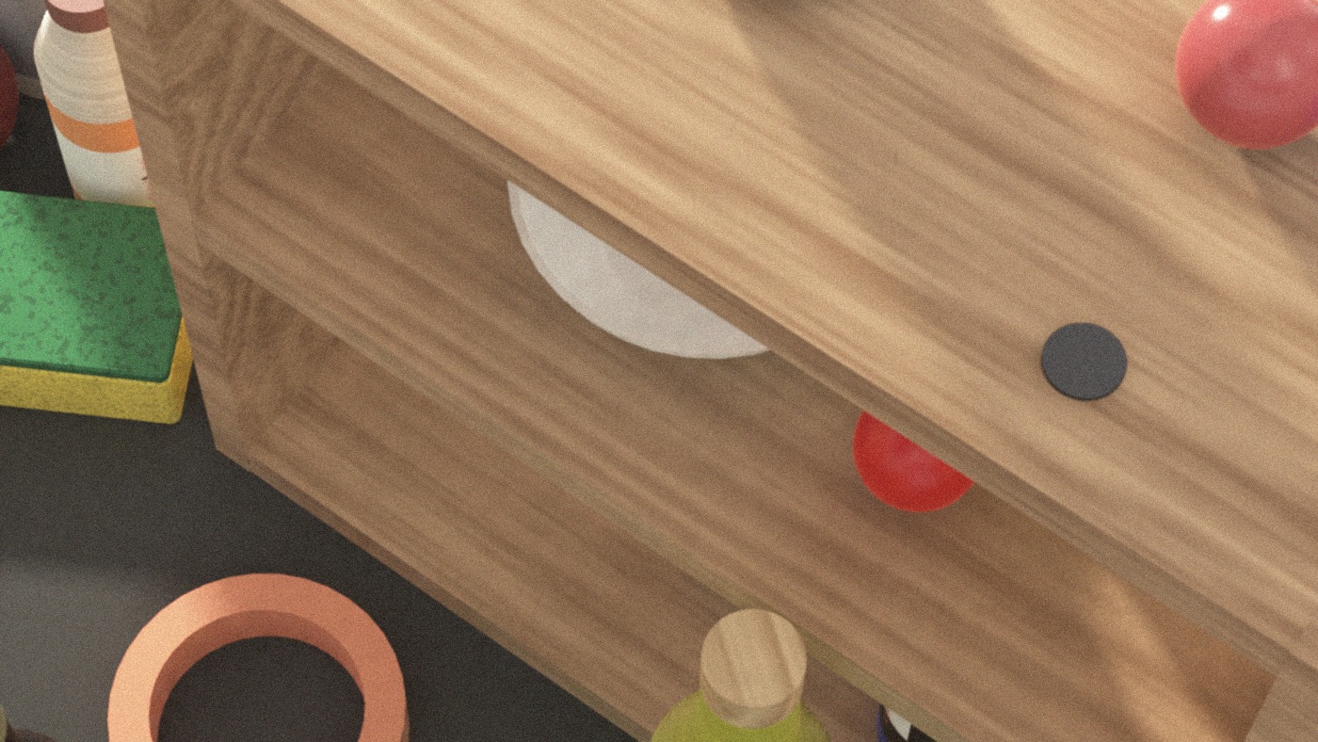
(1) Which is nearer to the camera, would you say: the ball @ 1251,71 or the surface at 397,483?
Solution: ball @ 1251,71
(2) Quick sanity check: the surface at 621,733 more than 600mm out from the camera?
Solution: Yep.
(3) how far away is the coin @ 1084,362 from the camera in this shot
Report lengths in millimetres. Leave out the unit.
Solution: 786
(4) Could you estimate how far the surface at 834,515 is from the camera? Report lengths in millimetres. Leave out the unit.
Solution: 957
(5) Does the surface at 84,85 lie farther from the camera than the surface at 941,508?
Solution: Yep.
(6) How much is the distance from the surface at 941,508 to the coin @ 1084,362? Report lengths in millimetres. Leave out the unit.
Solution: 165
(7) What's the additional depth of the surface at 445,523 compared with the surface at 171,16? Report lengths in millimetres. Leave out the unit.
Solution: 228
